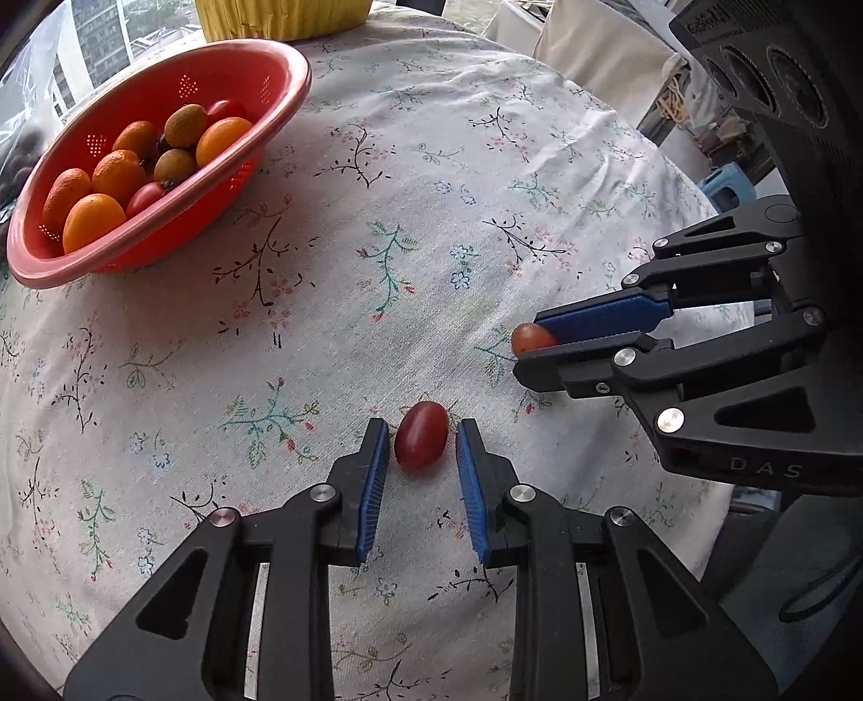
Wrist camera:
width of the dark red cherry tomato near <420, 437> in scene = 1.9 centimeters
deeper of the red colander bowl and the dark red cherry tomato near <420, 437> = the red colander bowl
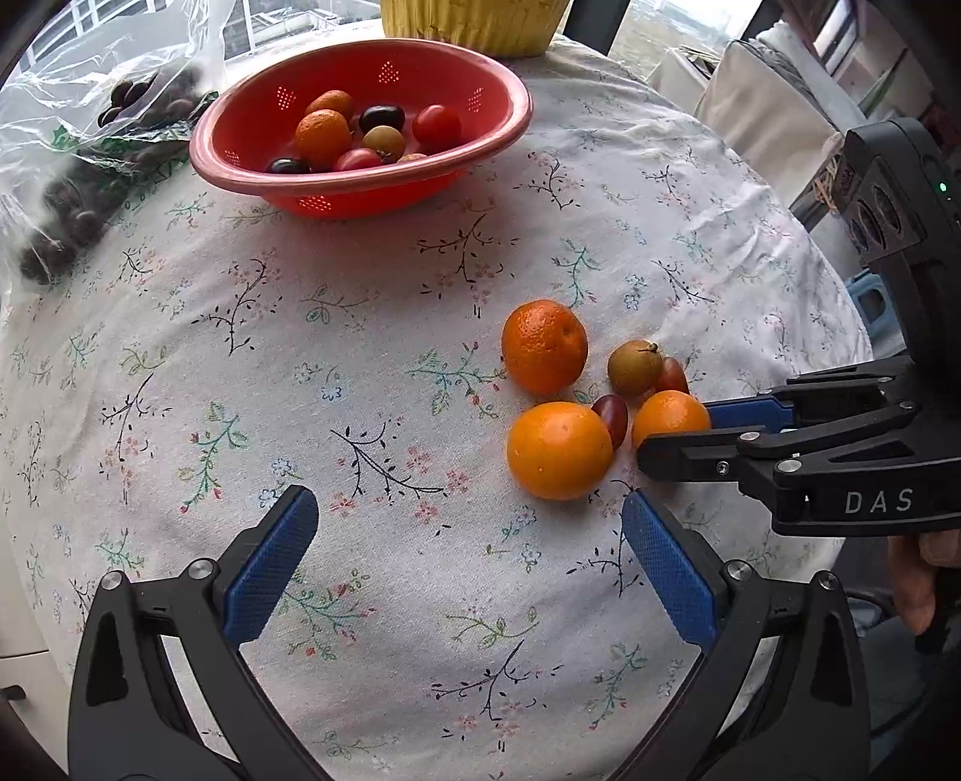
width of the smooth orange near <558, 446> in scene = 3.9 centimeters
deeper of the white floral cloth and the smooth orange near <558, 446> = the white floral cloth
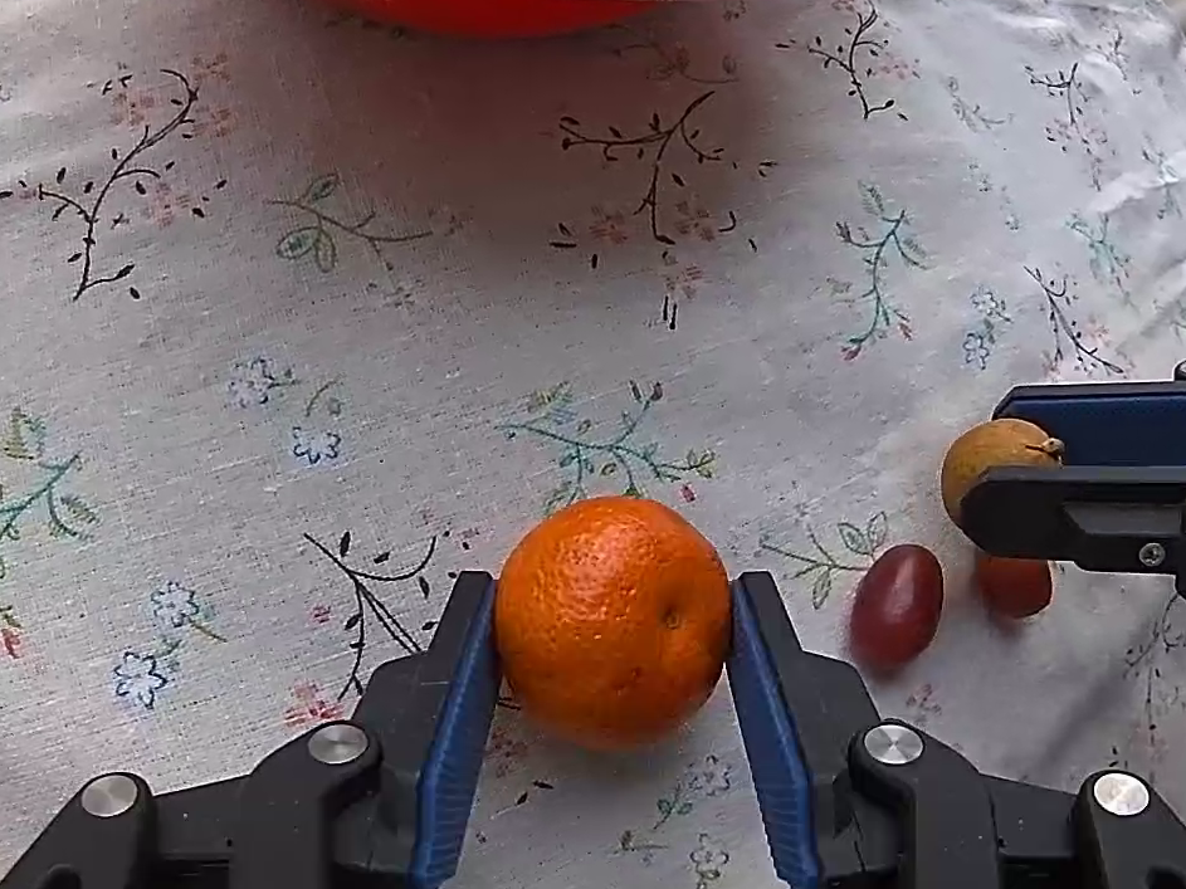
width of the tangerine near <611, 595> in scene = 3.5 centimeters
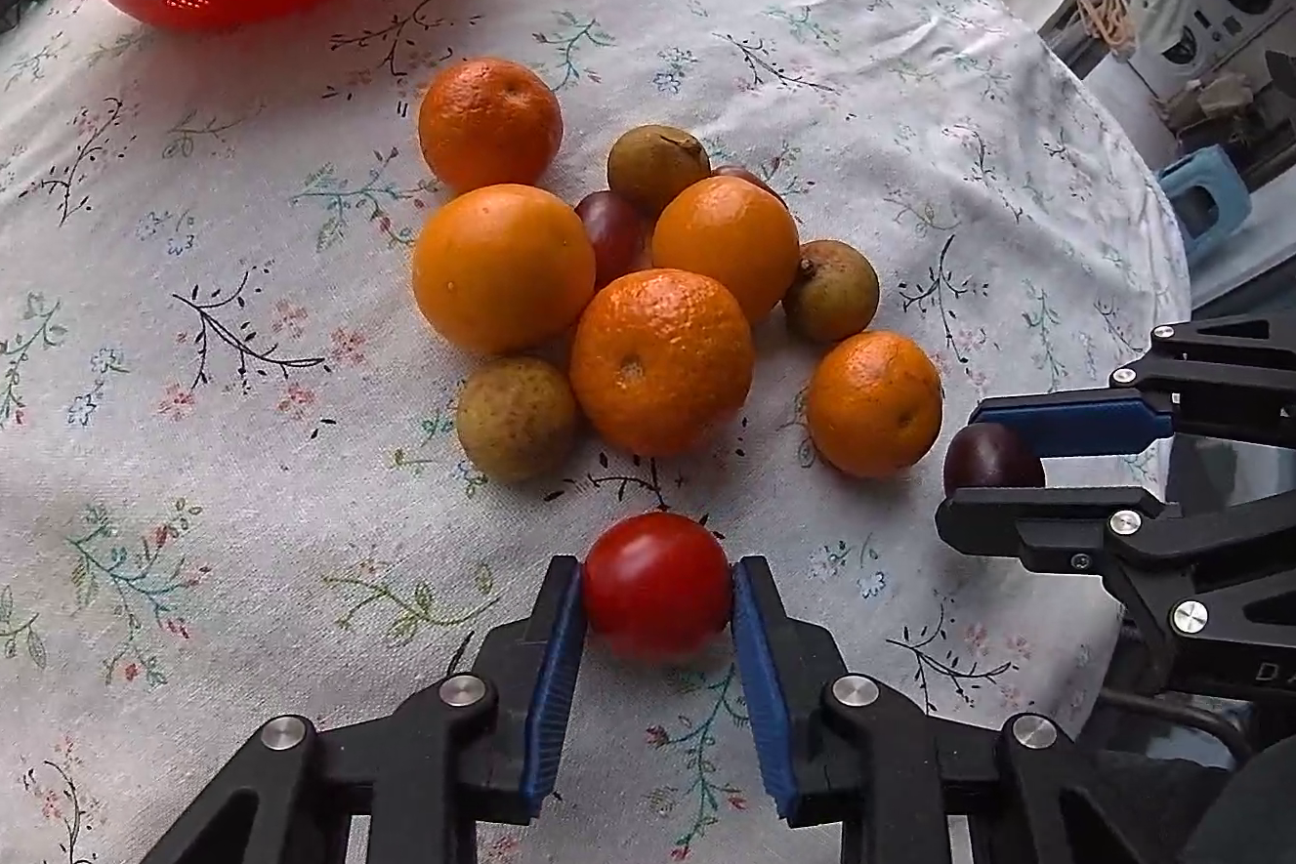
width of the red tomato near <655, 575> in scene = 2.8 centimeters
